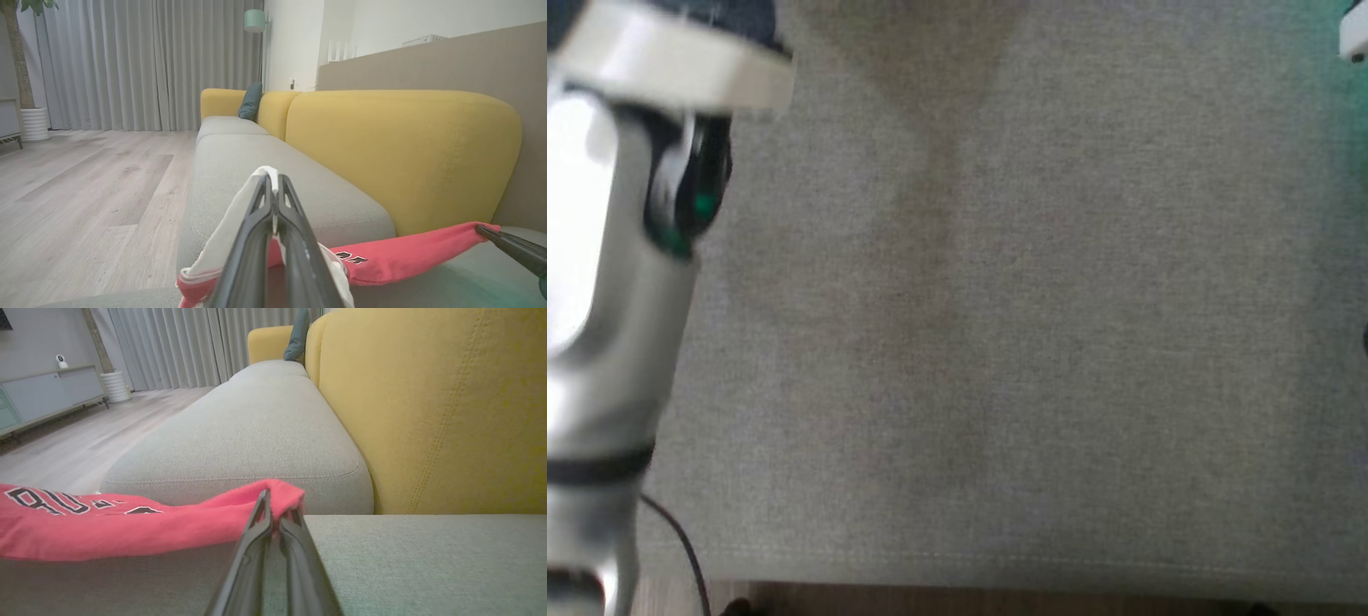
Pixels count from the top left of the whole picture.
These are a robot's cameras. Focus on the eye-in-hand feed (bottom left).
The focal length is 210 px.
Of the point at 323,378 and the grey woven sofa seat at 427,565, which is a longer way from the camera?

The point at 323,378 is the farther one.

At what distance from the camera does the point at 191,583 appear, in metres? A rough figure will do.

0.16 metres from the camera.

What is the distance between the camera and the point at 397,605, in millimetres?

Somewhere near 140 millimetres.

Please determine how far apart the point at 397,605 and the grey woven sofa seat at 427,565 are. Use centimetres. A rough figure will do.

About 5 centimetres, straight-line.

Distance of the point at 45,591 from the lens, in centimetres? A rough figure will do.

Looks like 16 centimetres.

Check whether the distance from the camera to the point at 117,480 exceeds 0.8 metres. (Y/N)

N

